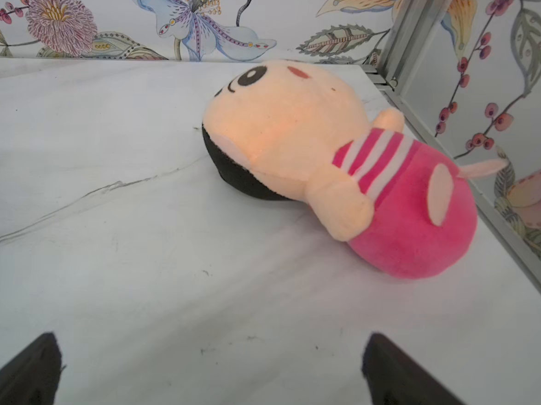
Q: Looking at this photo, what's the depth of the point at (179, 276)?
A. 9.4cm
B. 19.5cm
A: B
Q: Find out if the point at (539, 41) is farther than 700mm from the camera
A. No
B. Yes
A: A
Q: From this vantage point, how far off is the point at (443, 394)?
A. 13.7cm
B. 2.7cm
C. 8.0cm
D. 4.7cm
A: C
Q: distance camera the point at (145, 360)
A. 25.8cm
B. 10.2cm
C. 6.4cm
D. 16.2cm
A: D
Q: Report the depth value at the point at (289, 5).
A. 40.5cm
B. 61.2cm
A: A
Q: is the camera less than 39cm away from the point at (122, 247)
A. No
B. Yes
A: B
